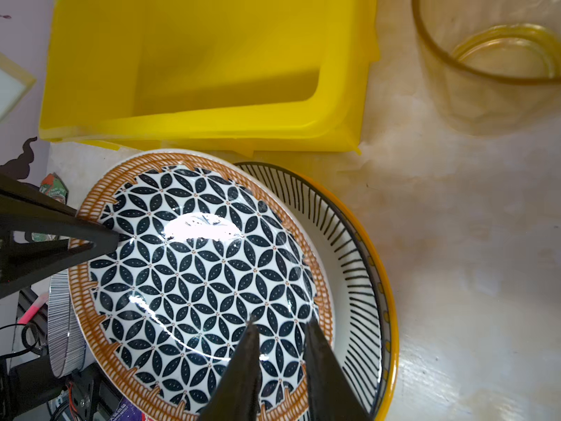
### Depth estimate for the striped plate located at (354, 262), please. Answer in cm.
The depth is 14.2 cm.

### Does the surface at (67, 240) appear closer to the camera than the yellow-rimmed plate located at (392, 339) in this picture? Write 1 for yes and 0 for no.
0

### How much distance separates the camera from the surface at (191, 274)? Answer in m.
I'd say 0.201 m.

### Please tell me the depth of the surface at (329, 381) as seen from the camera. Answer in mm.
Looks like 66 mm.

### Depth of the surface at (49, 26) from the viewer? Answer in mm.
That's 542 mm.

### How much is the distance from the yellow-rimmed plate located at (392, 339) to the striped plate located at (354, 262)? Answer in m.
I'd say 0.044 m.

